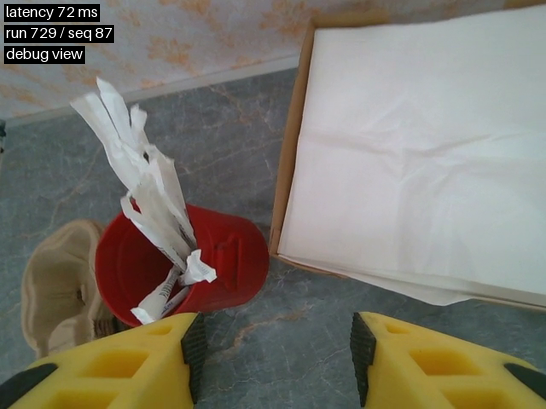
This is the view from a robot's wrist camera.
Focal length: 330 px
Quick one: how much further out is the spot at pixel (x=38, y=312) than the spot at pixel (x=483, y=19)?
5.9 centimetres
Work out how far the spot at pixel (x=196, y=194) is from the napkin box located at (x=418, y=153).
23.3 centimetres
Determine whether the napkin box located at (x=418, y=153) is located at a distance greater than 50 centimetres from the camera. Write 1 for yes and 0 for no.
0
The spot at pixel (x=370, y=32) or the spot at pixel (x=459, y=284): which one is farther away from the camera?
the spot at pixel (x=370, y=32)
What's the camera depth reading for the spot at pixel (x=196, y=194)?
37.2 centimetres
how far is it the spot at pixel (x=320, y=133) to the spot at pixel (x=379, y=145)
4.8 centimetres
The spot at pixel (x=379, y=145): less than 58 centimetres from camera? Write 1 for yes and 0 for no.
1
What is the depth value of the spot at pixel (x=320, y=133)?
27.5 centimetres
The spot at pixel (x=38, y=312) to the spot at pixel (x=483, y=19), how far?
44.2 centimetres
